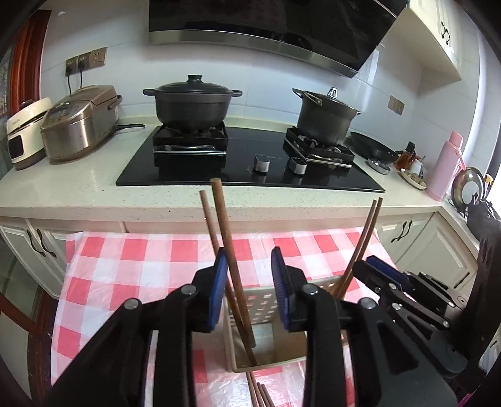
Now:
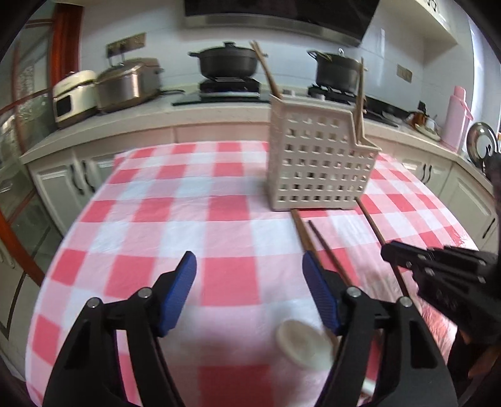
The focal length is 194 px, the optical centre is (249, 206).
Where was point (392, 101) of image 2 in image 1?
[379, 138]
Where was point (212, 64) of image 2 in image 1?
[170, 111]
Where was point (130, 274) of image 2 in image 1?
out of view
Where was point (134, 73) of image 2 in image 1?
[82, 117]
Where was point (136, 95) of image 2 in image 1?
[86, 144]
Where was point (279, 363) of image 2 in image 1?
out of view
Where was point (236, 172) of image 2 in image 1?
hidden
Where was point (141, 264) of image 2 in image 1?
out of view
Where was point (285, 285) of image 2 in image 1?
out of view
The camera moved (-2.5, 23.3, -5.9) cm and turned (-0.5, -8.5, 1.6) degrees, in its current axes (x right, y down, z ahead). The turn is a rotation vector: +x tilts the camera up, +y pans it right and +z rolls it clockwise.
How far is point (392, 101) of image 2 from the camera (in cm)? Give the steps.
Same point in image 1: (379, 138)
Lens distortion: too large to triangulate
Depth by eye ≈ 92.5 cm
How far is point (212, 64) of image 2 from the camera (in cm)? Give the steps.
Same point in image 1: (170, 111)
Lens distortion: too large to triangulate
Depth by eye ≈ 52.3 cm
